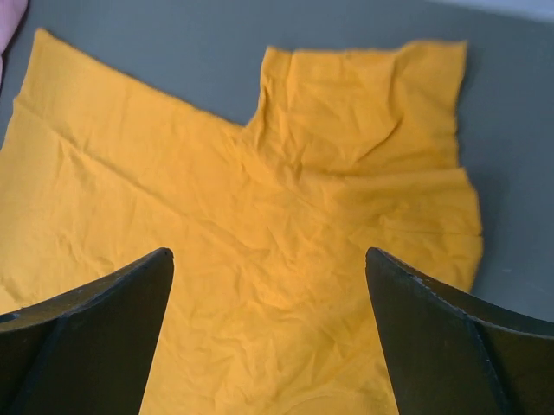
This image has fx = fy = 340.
tcp to the cloth @ [270, 207] along the approach axis, how far
In centimetres, please. Tell me briefly. 10.3 centimetres ahead.
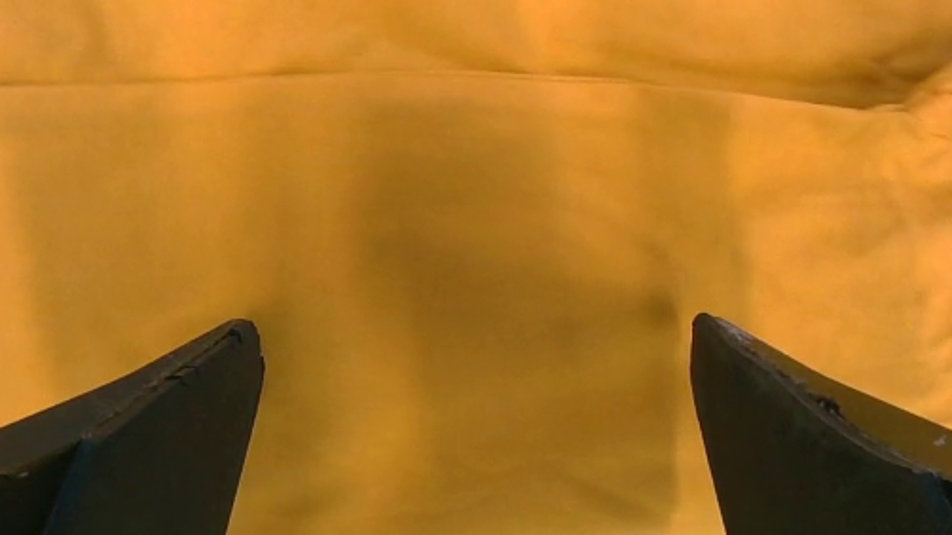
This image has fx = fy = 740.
tcp to the orange cloth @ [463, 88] along the approach axis, how far
In centimetres, please. Tell me briefly. 4.6 centimetres ahead.
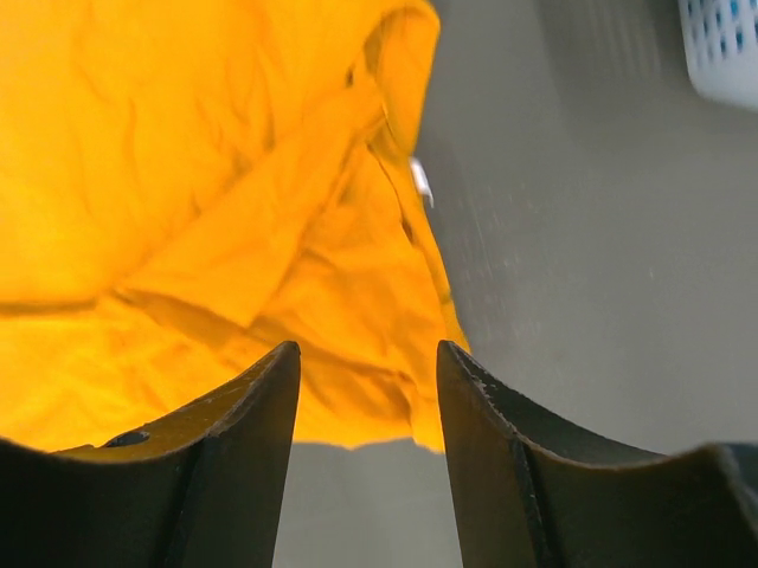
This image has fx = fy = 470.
tcp to the white basket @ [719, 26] along the approach axis, how far
In centimetres, please. Tell me briefly. 10.3 centimetres ahead.
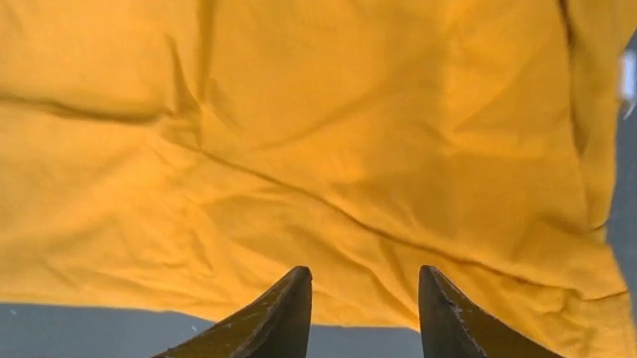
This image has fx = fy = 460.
tcp to the orange cloth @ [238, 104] along the approach axis, how far
In centimetres, please. Tell me briefly. 8.4 centimetres ahead.
